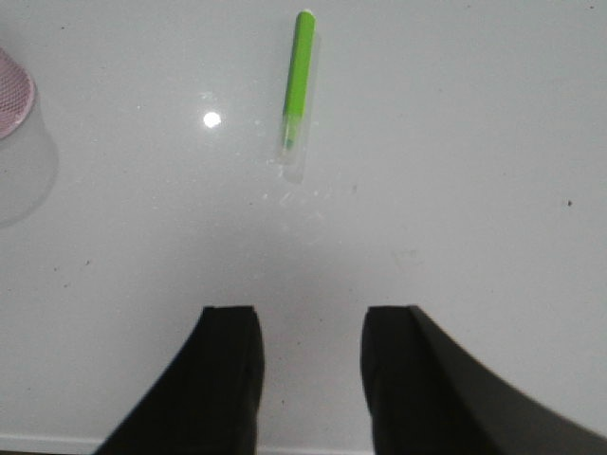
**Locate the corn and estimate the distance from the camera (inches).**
I can't see the corn here.

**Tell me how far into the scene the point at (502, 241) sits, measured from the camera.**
Roughly 12.9 in.

